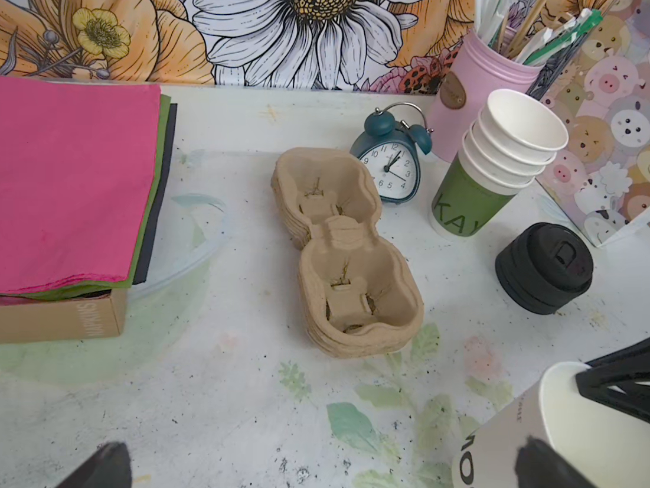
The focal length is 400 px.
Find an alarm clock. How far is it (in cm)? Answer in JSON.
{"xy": [385, 145], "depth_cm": 46.2}
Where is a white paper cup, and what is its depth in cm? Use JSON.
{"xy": [617, 451], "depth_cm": 25.0}
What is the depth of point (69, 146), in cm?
34.8
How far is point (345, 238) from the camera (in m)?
0.370
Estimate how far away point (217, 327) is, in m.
0.355
